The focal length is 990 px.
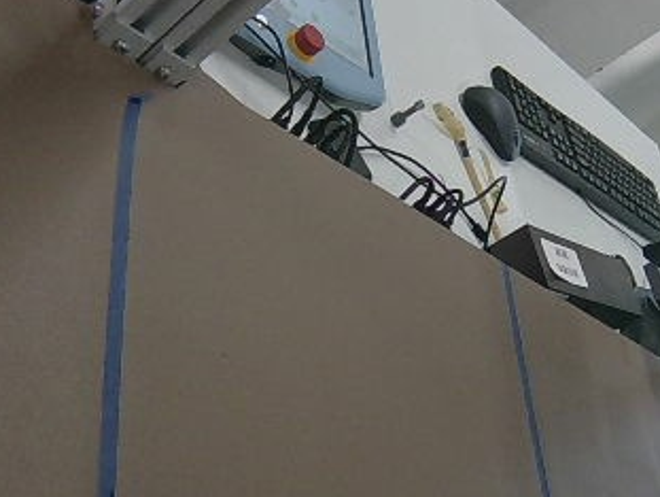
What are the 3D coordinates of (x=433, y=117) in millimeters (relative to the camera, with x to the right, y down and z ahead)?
(125, -156, 1182)

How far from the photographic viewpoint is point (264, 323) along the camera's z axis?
0.621 metres

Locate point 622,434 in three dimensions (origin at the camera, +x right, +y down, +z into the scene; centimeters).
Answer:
(27.8, 17.7, 91.2)

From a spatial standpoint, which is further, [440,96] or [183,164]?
[440,96]

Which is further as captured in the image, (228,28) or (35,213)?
(228,28)

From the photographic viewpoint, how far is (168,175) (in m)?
0.624

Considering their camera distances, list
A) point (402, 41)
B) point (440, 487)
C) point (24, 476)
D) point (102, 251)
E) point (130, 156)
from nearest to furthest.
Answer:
point (24, 476) → point (102, 251) → point (130, 156) → point (440, 487) → point (402, 41)

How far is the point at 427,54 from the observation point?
4.107ft

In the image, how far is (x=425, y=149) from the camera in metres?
1.127

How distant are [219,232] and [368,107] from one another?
1.430 feet

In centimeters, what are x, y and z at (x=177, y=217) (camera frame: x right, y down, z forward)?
(-9.2, -1.8, 61.1)

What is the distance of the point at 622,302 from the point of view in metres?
1.163

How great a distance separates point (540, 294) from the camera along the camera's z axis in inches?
36.32

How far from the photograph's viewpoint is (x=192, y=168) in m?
0.642

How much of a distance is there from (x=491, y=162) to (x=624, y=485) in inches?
19.58

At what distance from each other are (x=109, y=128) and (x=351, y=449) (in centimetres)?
24.6

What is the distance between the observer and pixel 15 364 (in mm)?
481

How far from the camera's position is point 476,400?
0.756m

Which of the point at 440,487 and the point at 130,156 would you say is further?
the point at 440,487

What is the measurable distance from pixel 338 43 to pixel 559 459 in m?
0.481

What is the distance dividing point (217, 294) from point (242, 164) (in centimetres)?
11.7

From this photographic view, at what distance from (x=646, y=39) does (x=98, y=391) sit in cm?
214.3

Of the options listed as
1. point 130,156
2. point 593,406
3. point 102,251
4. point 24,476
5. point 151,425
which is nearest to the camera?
point 24,476
